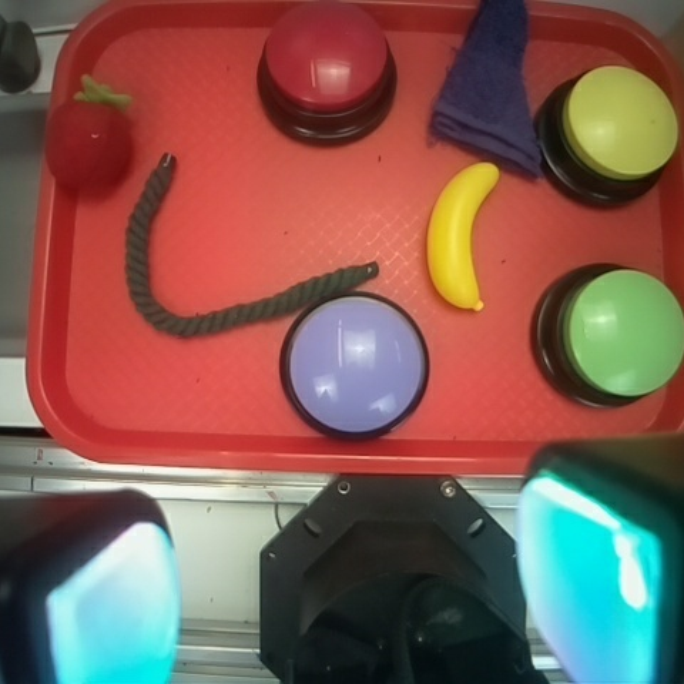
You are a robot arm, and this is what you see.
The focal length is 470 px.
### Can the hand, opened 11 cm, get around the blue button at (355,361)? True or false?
True.

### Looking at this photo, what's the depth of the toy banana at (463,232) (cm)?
26.8 cm.

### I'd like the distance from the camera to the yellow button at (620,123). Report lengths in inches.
10.2 in.

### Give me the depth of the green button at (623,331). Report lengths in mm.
253 mm.

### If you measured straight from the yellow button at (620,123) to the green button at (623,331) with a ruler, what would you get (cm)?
12.0 cm.

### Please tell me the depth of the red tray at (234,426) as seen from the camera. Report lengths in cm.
28.2 cm.

